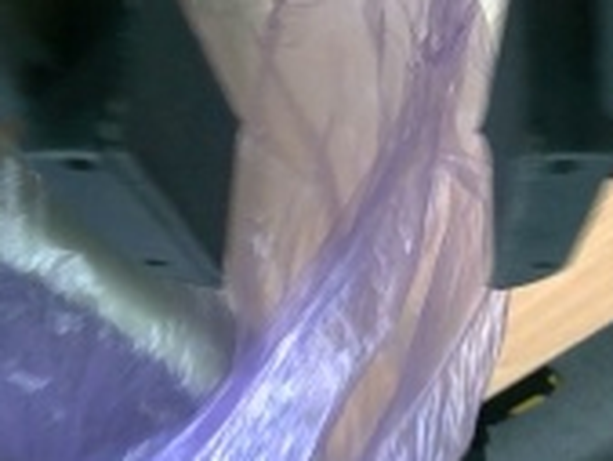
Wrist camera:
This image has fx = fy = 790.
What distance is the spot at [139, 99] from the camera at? Looks like 8.1 cm.
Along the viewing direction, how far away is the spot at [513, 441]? The spot at [513, 441] sits about 189.5 cm away.
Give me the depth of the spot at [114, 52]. The depth is 7.9 cm.
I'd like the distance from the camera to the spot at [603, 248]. Close to 38.8 cm.
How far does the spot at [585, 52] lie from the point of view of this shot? Depth: 7.7 cm.
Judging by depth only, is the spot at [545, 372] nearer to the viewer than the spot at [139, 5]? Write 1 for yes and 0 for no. 0
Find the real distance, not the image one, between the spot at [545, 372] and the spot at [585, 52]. Estimated: 168.2 cm.
